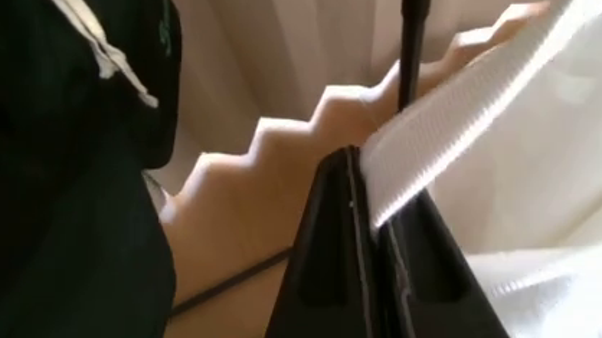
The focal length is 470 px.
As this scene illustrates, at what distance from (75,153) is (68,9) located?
3.60 inches

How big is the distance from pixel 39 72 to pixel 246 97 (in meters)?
0.774

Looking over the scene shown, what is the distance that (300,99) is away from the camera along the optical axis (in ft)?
3.623

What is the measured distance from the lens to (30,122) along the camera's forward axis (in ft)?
0.916

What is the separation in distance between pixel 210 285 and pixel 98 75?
2.536 ft

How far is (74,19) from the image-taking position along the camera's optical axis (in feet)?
1.011

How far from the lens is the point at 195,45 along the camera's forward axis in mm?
871

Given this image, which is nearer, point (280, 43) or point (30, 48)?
point (30, 48)

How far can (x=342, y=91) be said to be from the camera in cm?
116.4

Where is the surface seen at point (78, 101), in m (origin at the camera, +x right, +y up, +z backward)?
(-0.149, 0.045, -0.323)

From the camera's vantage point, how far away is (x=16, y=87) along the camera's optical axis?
26.2 cm

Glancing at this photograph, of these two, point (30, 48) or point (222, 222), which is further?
point (222, 222)

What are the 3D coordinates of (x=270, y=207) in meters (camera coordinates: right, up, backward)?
(-0.070, -0.093, -1.119)

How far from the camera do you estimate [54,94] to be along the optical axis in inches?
11.42

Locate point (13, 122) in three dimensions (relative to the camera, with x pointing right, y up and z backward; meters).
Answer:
(-0.159, 0.025, -0.268)

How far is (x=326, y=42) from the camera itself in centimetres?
96.7

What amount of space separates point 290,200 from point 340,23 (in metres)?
0.422

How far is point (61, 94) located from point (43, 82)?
0.87 inches

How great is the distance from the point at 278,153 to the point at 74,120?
0.875 meters

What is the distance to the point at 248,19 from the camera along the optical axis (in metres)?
0.859
